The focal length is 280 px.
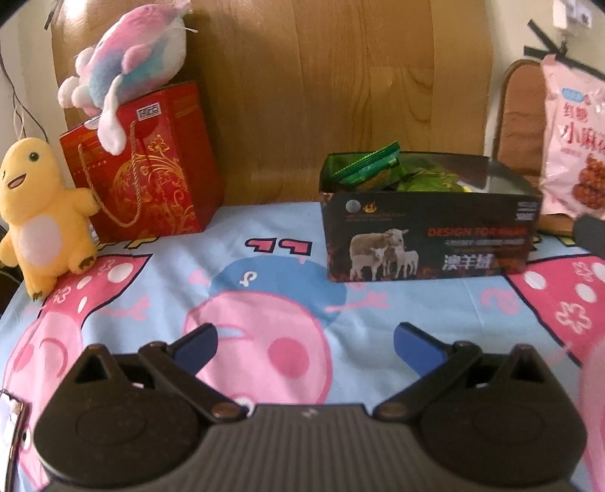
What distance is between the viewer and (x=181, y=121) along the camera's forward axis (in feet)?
0.928

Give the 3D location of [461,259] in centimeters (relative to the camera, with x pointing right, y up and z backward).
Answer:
(12.9, 0.1, -21.6)

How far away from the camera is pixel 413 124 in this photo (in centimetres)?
34.2

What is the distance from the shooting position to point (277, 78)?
318 millimetres

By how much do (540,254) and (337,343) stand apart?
0.248 metres

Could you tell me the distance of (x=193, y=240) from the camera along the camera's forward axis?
12.88 inches

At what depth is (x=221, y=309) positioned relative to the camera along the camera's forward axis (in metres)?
0.229

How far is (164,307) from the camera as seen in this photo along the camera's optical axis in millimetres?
236

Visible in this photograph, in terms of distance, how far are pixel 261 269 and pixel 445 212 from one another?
6.81 inches

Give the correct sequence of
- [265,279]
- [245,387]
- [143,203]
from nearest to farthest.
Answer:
[245,387], [265,279], [143,203]

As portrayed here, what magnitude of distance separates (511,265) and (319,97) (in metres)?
0.305

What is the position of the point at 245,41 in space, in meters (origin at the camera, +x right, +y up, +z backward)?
(-0.086, 0.289, -0.284)

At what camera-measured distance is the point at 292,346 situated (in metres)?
0.194

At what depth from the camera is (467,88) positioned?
28.7 centimetres

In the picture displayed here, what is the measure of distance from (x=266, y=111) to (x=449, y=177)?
0.256m

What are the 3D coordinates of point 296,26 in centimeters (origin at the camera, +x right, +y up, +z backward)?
(-1.7, 29.6, -26.7)

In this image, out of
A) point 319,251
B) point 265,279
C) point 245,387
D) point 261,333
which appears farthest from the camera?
point 319,251

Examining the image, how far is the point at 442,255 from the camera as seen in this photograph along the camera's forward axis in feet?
0.706

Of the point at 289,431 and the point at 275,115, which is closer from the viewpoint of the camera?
the point at 289,431

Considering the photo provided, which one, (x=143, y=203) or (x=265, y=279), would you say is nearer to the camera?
(x=265, y=279)

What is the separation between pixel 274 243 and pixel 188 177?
0.138 meters

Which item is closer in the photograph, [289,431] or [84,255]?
[289,431]

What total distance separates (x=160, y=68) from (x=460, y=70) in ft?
1.234
